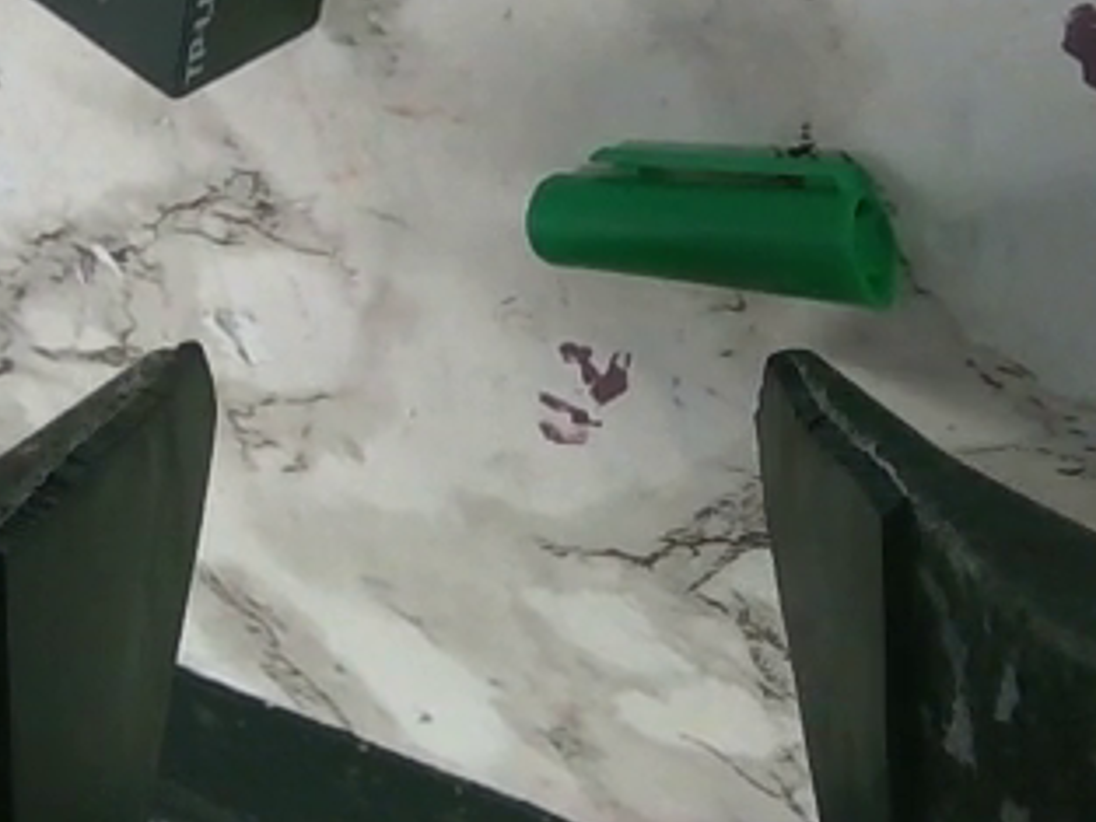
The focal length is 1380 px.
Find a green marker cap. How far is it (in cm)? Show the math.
Pixel: (754, 218)
Edge pixels: (541, 188), (895, 236)
Span in the image = √((895 - 541)² + (236 - 188)²) = 357 px
Physical span ≈ 4.0 cm
Distance from the camera = focal length × physical span / span in the image = 1380 × 4.0 / 357 = 15.5 cm
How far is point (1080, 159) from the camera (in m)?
0.131
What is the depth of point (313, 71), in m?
0.182
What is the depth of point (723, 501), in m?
0.177
